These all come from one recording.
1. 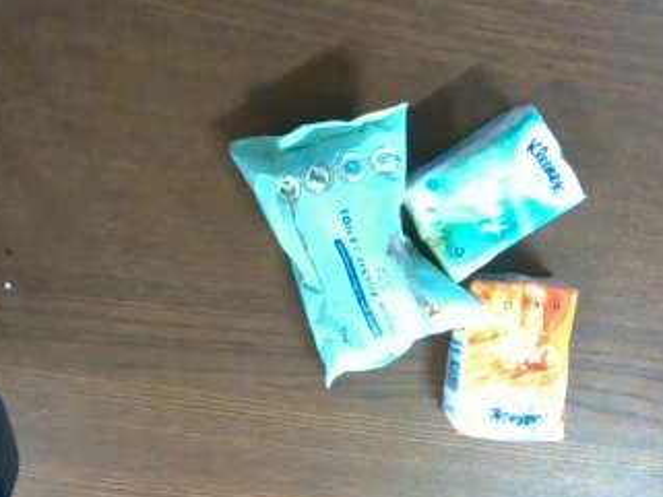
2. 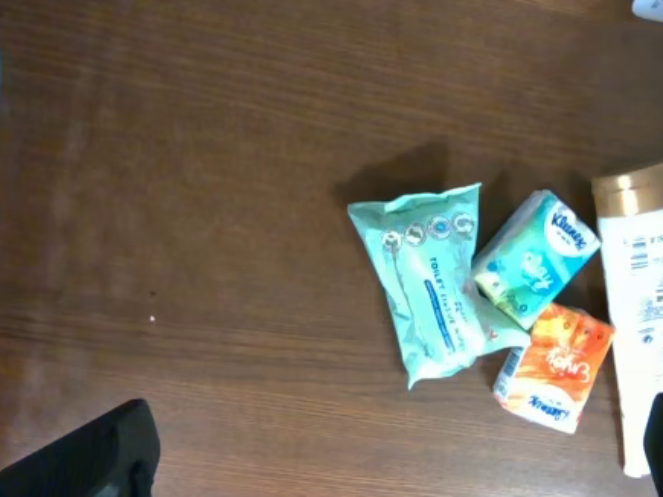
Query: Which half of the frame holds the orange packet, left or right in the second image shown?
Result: Right.
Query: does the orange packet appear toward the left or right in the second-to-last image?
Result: Right.
